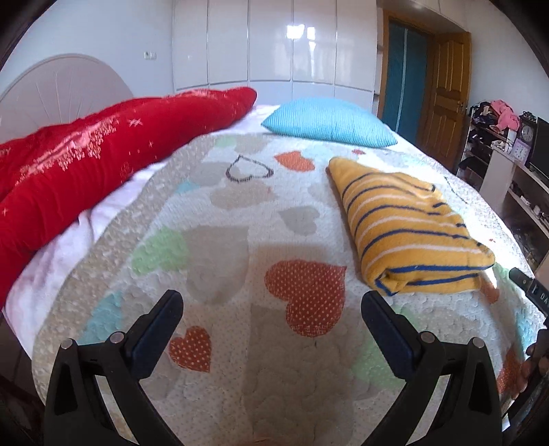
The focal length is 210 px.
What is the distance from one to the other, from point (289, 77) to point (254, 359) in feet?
7.16

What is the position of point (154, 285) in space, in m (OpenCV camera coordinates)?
(-0.131, 0.063, 0.204)

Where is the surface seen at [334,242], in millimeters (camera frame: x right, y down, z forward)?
(81, 16, 264)

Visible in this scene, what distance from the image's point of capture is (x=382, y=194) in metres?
0.23

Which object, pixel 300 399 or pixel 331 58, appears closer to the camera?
pixel 300 399

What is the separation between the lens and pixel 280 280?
21.9cm

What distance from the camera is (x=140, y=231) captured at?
0.907 ft

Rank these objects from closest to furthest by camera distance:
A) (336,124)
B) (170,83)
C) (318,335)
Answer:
(318,335), (336,124), (170,83)

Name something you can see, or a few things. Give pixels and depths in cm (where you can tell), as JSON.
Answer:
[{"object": "heart-patterned quilt", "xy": [223, 240], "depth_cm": 26.9}, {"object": "blue pillow", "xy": [326, 120], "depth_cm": 55.7}, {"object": "long red cushion", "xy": [86, 168]}]

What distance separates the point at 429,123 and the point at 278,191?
3.17 m

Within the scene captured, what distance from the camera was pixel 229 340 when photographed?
165mm

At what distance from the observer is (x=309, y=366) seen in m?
0.14

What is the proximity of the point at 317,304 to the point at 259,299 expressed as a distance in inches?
2.24

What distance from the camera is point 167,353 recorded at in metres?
0.14

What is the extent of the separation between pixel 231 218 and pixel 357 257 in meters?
0.18

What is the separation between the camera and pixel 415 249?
16.0 cm

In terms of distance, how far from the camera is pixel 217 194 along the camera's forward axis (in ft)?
1.18

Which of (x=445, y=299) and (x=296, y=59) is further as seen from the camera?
(x=296, y=59)
